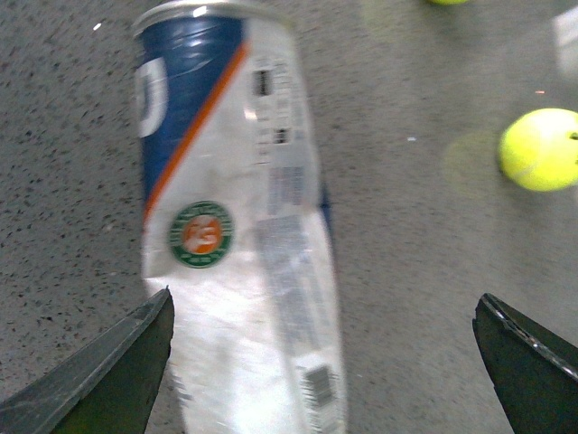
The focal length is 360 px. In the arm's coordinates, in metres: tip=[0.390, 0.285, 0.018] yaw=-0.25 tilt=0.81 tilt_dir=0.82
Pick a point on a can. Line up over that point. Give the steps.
Can: at (236, 227)
Spot straight below the gripper: (245, 293)
Offset right in the picture ~ -0.007 m
Offset up in the picture ~ 0.027 m
Picture right, in the arm's axes = (cos(yaw), sin(yaw)) = (cos(-0.25), sin(-0.25)) = (0.969, -0.247)
Picture up, in the arm's axes = (-sin(yaw), cos(yaw)) = (0.247, 0.969)
Move = offset right * picture right + offset up * picture up = -0.007 * (0.969, -0.247) + 0.027 * (0.247, 0.969) = (0.000, 0.028) m
New position = tip + move = (0.390, 0.285) + (0.000, 0.028) = (0.390, 0.313) m
Length of the move = sqrt(0.000**2 + 0.028**2) = 0.028 m
Lined up already (within 0.02 m)? 0.028 >= 0.02, so no
